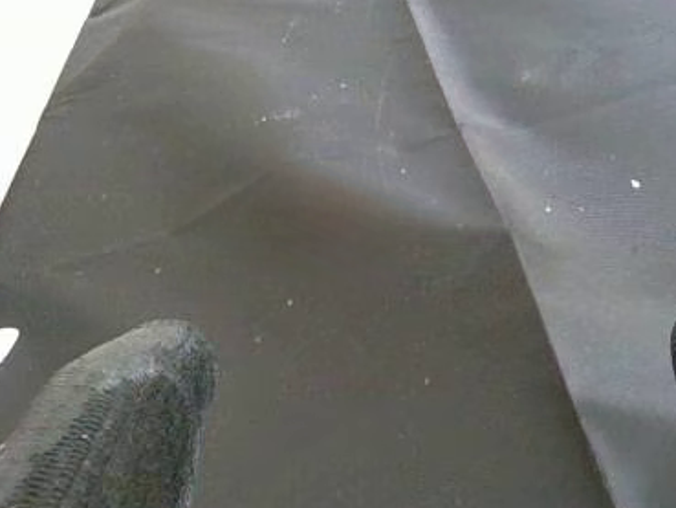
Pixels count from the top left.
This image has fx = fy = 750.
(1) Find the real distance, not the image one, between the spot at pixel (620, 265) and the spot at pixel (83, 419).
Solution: 16.2 cm
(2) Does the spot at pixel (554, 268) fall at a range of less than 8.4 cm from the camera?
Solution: no
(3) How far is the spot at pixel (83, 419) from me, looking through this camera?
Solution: 7.2 cm
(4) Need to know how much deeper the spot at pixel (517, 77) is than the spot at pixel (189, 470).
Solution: 18.8 cm
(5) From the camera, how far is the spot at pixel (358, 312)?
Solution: 22.4 cm
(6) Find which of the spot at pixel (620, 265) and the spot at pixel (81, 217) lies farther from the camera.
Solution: the spot at pixel (81, 217)
